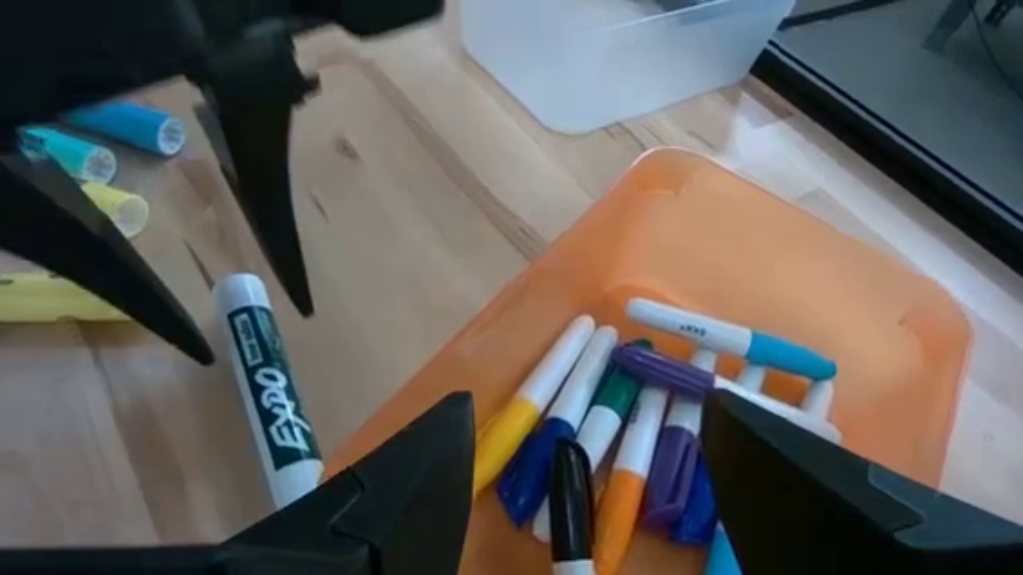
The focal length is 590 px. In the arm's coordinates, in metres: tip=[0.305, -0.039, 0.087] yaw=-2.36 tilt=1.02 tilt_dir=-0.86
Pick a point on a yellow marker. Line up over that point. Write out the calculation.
Yellow marker: pixel (11, 297)
Going straight down, the gripper lands at: (549, 562)
Gap right in the image ≈ -0.190 m
Gap up in the image ≈ 0.078 m
Image right, in the arm's axes = (cos(yaw), sin(yaw)) = (cos(-2.36), sin(-2.36)) = (-0.710, -0.704)
Image up, in the arm's axes = (-sin(yaw), cos(yaw)) = (0.704, -0.710)
Move = gap right * image right + gap up * image up = -0.190 * (-0.710, -0.704) + 0.078 * (0.704, -0.710) = (0.190, 0.078) m
New position = tip + move = (0.305, -0.039) + (0.190, 0.078) = (0.495, 0.039) m
Distance to move = sqrt(0.190^2 + 0.078^2) = 0.205 m
Already lined up (within 0.02 m)? 0.205 >= 0.02, so no
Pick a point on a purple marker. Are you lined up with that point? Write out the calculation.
Purple marker: pixel (675, 460)
Going straight down, the gripper lands at: (549, 562)
Gap right in the image ≈ 0.044 m
Gap up in the image ≈ 0.037 m
Image right, in the arm's axes = (cos(yaw), sin(yaw)) = (cos(-2.36), sin(-2.36)) = (-0.710, -0.704)
Image up, in the arm's axes = (-sin(yaw), cos(yaw)) = (0.704, -0.710)
Move = gap right * image right + gap up * image up = 0.044 * (-0.710, -0.704) + 0.037 * (0.704, -0.710) = (-0.005, -0.057) m
New position = tip + move = (0.305, -0.039) + (-0.005, -0.057) = (0.300, -0.096) m
Distance to move = sqrt((-0.005)^2 + (-0.057)^2) = 0.057 m
Lined up (within 0.02 m)? 0.057 >= 0.02, so no
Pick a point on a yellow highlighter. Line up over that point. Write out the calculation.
Yellow highlighter: pixel (508, 425)
Going straight down, the gripper lands at: (549, 562)
Gap right in the image ≈ -0.015 m
Gap up in the image ≈ 0.046 m
Image right, in the arm's axes = (cos(yaw), sin(yaw)) = (cos(-2.36), sin(-2.36)) = (-0.710, -0.704)
Image up, in the arm's axes = (-sin(yaw), cos(yaw)) = (0.704, -0.710)
Move = gap right * image right + gap up * image up = -0.015 * (-0.710, -0.704) + 0.046 * (0.704, -0.710) = (0.043, -0.022) m
New position = tip + move = (0.305, -0.039) + (0.043, -0.022) = (0.348, -0.061) m
Distance to move = sqrt(0.043^2 + (-0.022)^2) = 0.048 m
Already lined up (within 0.02 m)? 0.048 >= 0.02, so no
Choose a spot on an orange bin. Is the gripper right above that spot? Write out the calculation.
Orange bin: pixel (689, 241)
Going straight down, the gripper lands at: (549, 562)
Gap right in the image ≈ 0.057 m
Gap up in the image ≈ 0.127 m
Image right, in the arm's axes = (cos(yaw), sin(yaw)) = (cos(-2.36), sin(-2.36)) = (-0.710, -0.704)
Image up, in the arm's axes = (-sin(yaw), cos(yaw)) = (0.704, -0.710)
Move = gap right * image right + gap up * image up = 0.057 * (-0.710, -0.704) + 0.127 * (0.704, -0.710) = (0.049, -0.130) m
New position = tip + move = (0.305, -0.039) + (0.049, -0.130) = (0.354, -0.169) m
Distance to move = sqrt(0.049^2 + (-0.130)^2) = 0.139 m
Lined up (within 0.02 m)? 0.139 >= 0.02, so no
